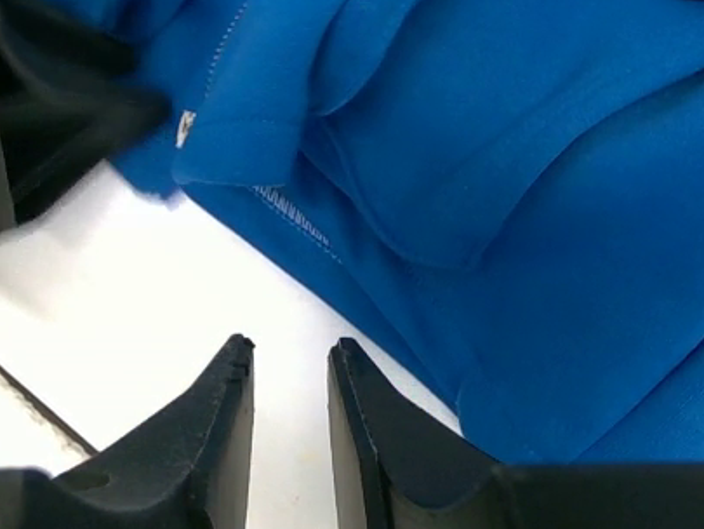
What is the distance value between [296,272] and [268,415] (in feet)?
0.185

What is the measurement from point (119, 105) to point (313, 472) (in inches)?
5.89

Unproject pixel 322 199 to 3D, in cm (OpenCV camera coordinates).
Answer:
(-1.0, -2.2, 23.2)

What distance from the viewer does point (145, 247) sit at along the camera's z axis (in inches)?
10.86

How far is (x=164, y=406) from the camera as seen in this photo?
0.327ft

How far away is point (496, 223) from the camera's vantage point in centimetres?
18.9

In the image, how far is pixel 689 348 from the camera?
17.1 centimetres

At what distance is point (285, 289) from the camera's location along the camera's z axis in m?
0.255

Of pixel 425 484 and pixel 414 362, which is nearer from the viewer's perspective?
pixel 425 484

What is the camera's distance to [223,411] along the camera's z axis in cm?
10.9

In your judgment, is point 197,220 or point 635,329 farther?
point 197,220

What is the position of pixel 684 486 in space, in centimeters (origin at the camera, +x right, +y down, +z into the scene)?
(1.6, 1.1, 3.5)

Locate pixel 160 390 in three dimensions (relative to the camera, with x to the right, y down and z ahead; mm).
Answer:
(-78, 51, 275)

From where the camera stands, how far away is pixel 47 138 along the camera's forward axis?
8.64 inches

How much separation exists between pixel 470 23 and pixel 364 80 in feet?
0.109

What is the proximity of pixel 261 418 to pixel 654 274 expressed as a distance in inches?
5.90

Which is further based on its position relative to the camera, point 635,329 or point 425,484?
point 635,329

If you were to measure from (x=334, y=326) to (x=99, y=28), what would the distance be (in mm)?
146

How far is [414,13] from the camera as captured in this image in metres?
0.195

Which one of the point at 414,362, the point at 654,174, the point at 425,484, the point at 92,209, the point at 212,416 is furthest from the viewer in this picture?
the point at 92,209

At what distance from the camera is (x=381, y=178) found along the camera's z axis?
0.204 metres

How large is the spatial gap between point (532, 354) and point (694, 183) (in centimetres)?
6.2

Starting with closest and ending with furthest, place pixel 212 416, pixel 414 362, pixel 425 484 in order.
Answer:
pixel 425 484
pixel 212 416
pixel 414 362
